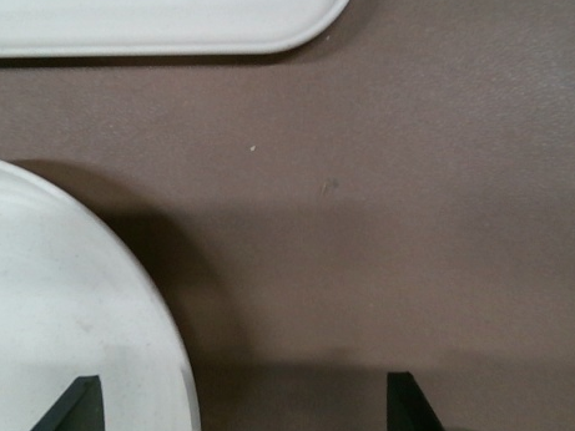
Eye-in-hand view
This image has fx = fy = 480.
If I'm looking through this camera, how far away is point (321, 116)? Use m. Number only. 0.171
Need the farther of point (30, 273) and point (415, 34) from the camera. point (30, 273)
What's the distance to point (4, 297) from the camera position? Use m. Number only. 0.192
